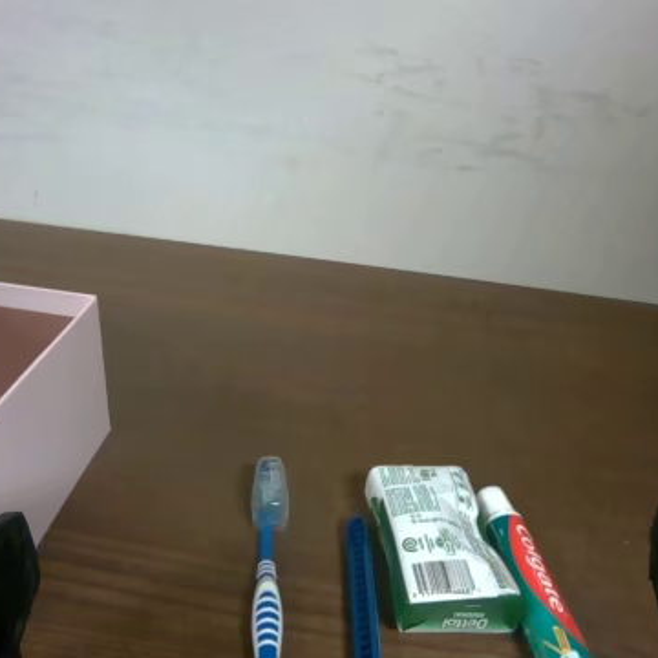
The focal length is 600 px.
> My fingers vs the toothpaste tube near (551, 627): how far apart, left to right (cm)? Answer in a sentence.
The sideways correction needed to align the end effector with the toothpaste tube near (551, 627) is 9.9 cm right.
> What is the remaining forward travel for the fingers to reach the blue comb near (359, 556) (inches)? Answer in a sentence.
The along-axis distance from the fingertips to the blue comb near (359, 556) works out to 5.7 in.
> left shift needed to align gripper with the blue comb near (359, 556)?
no
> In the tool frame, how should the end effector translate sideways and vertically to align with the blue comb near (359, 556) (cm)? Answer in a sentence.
The in-plane displacement from the gripper axis to the blue comb near (359, 556) amounts to 1.8 cm right and 15.0 cm down.
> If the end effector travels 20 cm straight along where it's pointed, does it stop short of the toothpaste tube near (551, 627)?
no
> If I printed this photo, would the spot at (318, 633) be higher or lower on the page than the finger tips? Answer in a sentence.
The spot at (318, 633) is lower in the photo.
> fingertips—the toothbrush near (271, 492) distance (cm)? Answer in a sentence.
The toothbrush near (271, 492) lies roughly 21.6 cm from the fingertips.
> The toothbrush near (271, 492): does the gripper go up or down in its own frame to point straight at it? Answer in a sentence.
In the tool frame, the vertical direction toward the toothbrush near (271, 492) is down.
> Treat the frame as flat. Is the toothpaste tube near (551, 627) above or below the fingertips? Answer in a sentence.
The toothpaste tube near (551, 627) appears below the fingertips in the frame.
